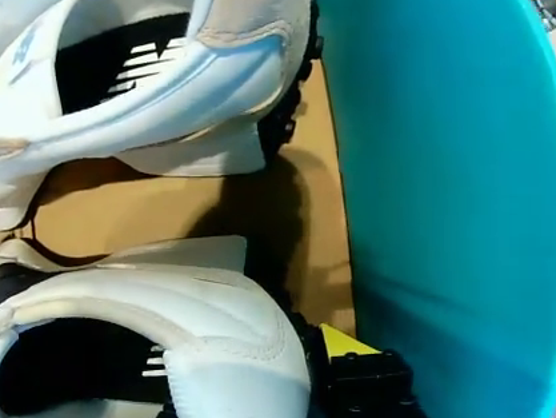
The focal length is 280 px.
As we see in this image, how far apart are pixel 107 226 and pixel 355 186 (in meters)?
0.146

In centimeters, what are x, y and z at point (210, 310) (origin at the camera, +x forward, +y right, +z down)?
(7.0, -1.8, 2.7)

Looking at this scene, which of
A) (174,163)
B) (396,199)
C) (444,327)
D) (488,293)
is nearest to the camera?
(488,293)

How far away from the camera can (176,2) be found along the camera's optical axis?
0.320 ft

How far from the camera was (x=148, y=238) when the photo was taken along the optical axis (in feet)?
0.488

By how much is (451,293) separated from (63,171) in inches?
8.42

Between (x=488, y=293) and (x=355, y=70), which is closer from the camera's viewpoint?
(x=488, y=293)

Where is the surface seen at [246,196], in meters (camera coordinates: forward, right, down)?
(0.158, -0.018, -0.007)

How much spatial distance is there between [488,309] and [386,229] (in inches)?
2.57

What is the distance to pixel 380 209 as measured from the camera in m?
0.126

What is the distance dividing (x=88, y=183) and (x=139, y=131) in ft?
0.344

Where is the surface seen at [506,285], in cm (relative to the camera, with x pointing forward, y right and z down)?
(5.6, 6.2, 2.0)

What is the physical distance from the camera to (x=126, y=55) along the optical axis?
4.24 inches

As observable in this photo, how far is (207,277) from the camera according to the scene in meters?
0.084

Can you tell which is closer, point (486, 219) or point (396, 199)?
point (486, 219)

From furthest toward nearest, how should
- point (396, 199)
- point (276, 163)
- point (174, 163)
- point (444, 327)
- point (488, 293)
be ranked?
point (276, 163) → point (174, 163) → point (396, 199) → point (444, 327) → point (488, 293)

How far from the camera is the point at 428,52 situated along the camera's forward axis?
73 mm

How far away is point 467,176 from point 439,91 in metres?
0.029

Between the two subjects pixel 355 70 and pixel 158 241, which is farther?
pixel 158 241

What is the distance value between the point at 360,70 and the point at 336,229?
92 millimetres

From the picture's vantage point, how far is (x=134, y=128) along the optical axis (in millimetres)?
70

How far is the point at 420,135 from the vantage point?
8.9 centimetres

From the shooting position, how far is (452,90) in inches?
2.68
